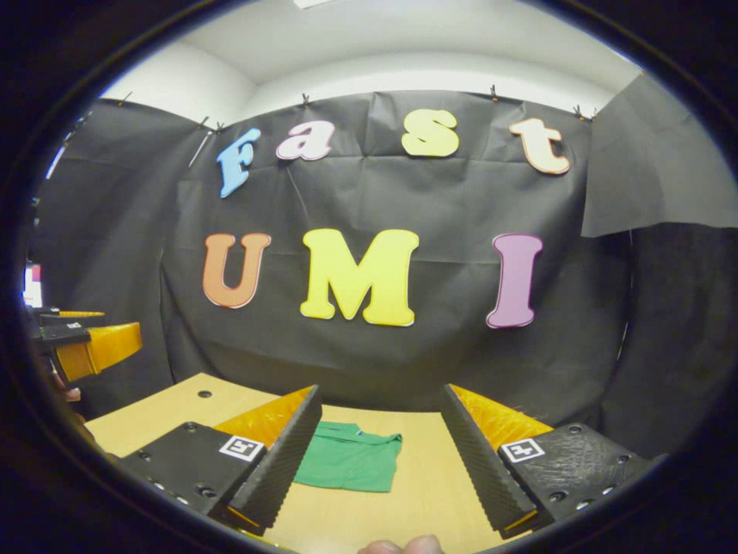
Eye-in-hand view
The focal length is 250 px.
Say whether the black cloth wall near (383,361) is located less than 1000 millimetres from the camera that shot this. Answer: yes
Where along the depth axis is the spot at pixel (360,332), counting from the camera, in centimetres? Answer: 71.8 centimetres
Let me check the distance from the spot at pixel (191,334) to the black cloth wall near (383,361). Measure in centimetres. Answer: 81.3 centimetres
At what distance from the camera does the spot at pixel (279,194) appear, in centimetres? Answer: 83.1 centimetres
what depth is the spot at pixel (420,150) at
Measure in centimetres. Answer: 75.7 centimetres
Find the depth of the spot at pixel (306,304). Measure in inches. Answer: 29.8 inches
